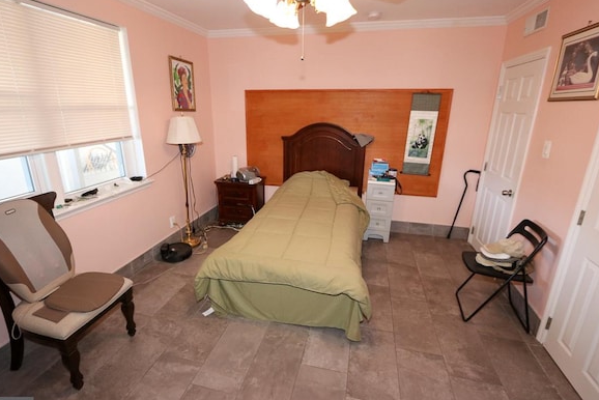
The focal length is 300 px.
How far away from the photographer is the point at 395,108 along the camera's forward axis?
12.0ft

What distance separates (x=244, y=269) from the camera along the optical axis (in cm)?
215

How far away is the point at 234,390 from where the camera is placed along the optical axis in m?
1.75

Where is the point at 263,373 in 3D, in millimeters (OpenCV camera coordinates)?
(-224, 1081, 1864)

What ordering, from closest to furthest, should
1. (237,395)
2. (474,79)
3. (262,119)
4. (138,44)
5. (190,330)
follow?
(237,395) → (190,330) → (138,44) → (474,79) → (262,119)

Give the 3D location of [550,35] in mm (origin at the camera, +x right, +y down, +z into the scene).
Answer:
(1995, -1306, 2422)

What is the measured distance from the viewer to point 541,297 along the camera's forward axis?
7.44 ft

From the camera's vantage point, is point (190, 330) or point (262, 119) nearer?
point (190, 330)

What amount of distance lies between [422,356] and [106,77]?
10.7 ft

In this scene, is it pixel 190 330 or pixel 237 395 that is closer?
pixel 237 395

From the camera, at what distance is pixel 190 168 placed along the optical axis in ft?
12.2

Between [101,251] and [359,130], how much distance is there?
10.1 feet

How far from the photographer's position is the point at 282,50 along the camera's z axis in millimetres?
3758

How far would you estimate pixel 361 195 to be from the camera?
3.96 m

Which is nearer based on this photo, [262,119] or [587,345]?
[587,345]

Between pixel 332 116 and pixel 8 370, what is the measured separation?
3.67 m

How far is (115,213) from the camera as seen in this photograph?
105 inches

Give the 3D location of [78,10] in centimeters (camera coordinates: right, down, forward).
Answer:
(-165, -141, 219)

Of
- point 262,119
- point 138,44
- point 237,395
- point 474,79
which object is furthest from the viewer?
point 262,119

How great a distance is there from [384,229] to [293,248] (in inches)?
70.5

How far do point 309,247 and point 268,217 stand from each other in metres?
0.67

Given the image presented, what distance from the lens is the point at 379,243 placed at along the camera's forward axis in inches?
147

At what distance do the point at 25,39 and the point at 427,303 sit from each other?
3509 mm
